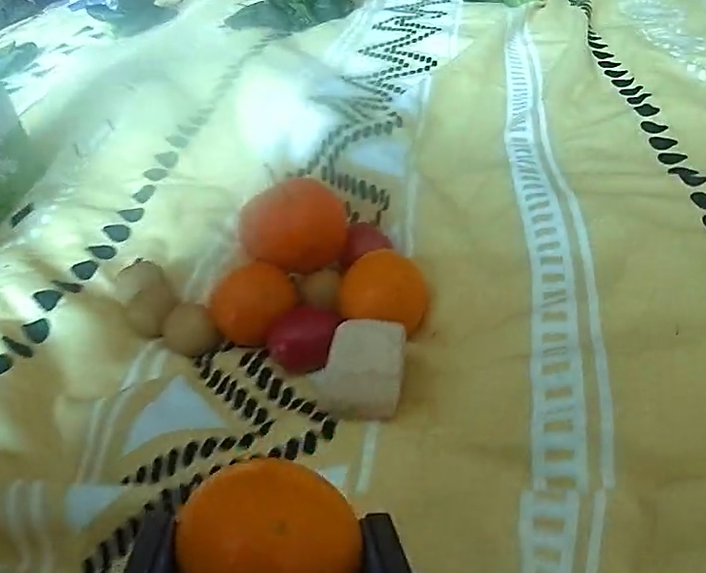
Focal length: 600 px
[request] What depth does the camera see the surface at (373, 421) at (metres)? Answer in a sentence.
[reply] It's about 0.198 metres away.
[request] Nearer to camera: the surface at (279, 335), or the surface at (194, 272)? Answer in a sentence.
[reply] The surface at (279, 335) is nearer.
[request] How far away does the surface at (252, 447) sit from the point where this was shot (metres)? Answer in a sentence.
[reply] The depth is 0.194 metres.
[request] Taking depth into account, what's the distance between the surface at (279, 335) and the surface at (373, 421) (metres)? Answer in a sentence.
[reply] My estimate is 0.053 metres.
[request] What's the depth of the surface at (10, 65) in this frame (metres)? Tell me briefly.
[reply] Maybe 0.749 metres.
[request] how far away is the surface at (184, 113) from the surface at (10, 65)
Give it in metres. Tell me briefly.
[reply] Best guess: 0.536 metres.
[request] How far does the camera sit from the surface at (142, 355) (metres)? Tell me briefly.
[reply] Roughly 0.242 metres from the viewpoint.
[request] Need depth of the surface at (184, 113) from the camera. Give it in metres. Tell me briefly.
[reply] Around 0.428 metres.
